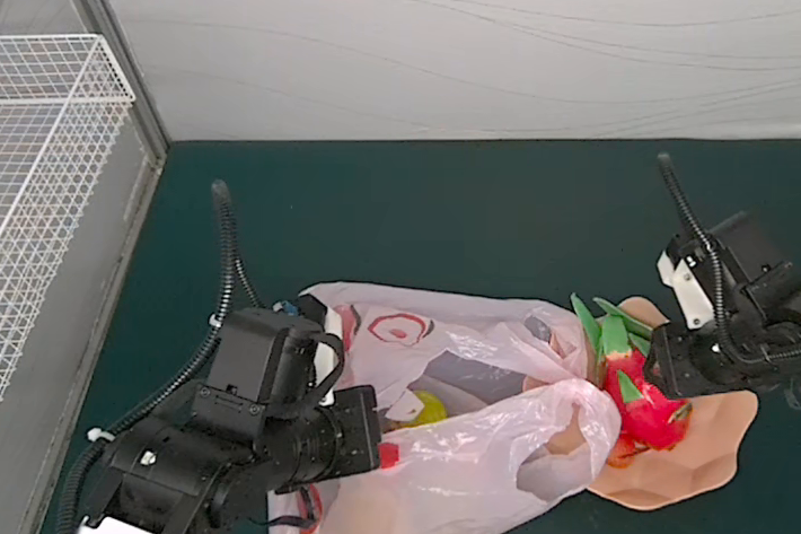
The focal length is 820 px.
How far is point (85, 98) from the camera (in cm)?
74.5
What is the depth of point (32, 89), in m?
0.82
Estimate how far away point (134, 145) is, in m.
1.24
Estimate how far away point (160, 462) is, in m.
0.48
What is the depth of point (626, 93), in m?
1.23
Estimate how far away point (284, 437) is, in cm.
58.2
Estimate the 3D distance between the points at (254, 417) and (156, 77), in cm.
81.9
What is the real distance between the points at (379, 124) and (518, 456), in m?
0.69
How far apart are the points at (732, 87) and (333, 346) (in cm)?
83.3
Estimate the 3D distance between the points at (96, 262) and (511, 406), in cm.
72.7
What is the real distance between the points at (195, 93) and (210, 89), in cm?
2.2
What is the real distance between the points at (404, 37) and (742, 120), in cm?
51.8
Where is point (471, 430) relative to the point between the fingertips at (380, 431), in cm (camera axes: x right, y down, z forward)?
8.3, -0.9, -2.9
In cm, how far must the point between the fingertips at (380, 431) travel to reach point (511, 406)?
12.5
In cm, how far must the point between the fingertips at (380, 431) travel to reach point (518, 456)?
13.1
